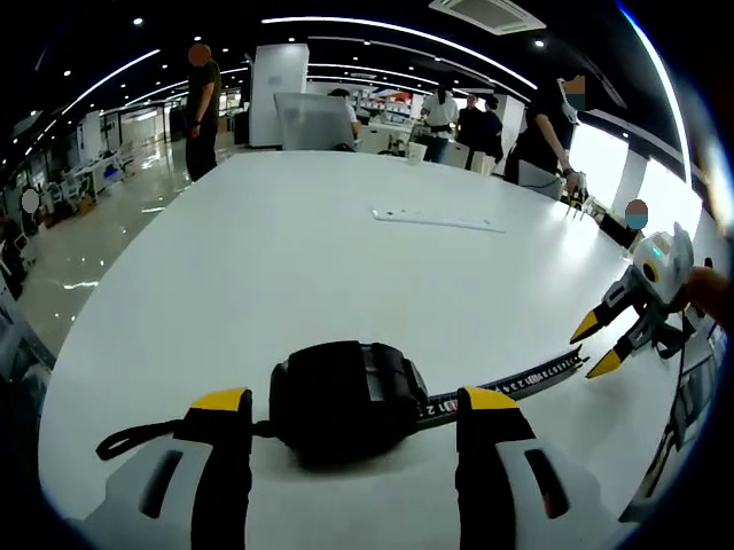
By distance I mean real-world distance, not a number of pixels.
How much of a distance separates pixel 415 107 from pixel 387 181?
570.3 centimetres

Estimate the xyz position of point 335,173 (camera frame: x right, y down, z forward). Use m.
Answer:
(-0.075, -0.300, 0.636)

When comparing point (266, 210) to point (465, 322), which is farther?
point (266, 210)

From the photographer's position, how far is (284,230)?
0.362 m

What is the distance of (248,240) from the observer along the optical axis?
0.335 meters

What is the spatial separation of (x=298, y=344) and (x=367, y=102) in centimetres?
610.4

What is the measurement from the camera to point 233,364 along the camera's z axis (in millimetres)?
185

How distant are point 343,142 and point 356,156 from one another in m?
0.271

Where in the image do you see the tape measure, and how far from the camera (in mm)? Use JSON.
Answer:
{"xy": [345, 395], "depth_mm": 95}

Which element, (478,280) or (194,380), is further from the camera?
(478,280)

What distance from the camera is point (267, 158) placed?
2.515 feet

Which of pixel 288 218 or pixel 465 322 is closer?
pixel 465 322

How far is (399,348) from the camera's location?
0.722 ft

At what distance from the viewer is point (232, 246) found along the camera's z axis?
0.319 meters

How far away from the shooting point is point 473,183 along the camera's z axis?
0.801 metres

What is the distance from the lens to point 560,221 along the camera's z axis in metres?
0.720

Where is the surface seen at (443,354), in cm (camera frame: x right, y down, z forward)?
(7.9, 7.3, 21.9)

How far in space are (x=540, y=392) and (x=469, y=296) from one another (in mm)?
153
